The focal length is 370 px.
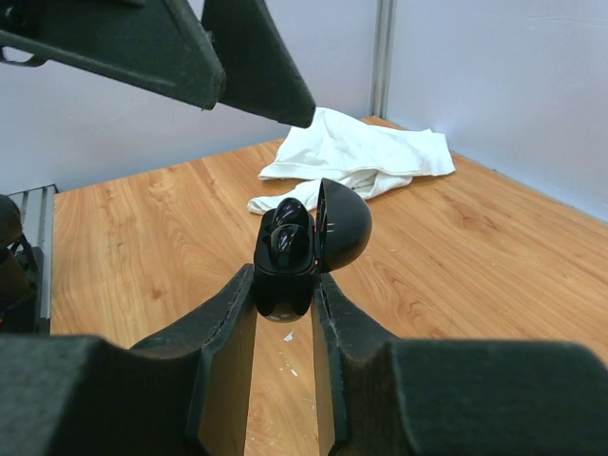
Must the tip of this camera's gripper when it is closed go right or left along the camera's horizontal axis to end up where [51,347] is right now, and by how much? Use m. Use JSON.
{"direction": "left", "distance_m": 0.016}

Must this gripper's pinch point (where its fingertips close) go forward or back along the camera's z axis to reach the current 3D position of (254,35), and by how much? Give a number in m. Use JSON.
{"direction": "forward", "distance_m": 0.031}

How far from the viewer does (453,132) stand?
2.480 feet

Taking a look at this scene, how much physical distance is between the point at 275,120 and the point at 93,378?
0.534ft

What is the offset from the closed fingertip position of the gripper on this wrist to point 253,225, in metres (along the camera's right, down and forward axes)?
(-0.065, -0.019, 0.401)

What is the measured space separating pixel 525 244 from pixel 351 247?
47.5 centimetres

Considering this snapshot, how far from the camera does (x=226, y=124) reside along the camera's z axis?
2.533 feet

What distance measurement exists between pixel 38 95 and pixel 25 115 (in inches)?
1.60

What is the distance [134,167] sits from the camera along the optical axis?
0.727m

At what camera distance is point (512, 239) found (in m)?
0.501

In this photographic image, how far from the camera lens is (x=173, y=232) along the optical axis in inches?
21.39

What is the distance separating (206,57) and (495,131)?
69.2cm

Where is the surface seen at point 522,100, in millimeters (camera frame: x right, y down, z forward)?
(367, -208, 608)

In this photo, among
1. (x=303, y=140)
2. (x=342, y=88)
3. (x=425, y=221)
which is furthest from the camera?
(x=342, y=88)

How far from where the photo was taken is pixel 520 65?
593 mm

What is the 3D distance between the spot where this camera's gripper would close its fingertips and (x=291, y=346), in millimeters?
250

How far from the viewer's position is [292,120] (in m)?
0.180

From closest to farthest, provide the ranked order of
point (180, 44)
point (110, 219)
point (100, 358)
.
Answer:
point (100, 358) → point (180, 44) → point (110, 219)

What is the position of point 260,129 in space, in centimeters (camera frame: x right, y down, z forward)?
(-8.9, -21.1, 81.4)

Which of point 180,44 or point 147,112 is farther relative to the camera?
point 147,112

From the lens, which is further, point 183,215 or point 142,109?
point 142,109

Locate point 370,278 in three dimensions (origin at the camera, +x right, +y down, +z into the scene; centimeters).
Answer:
(8.5, 6.5, 45.1)

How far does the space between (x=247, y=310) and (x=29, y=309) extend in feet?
1.402

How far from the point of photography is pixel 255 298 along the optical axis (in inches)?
4.91

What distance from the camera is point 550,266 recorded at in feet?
1.499

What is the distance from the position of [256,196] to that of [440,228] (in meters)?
0.292

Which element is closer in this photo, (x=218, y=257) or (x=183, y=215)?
(x=218, y=257)
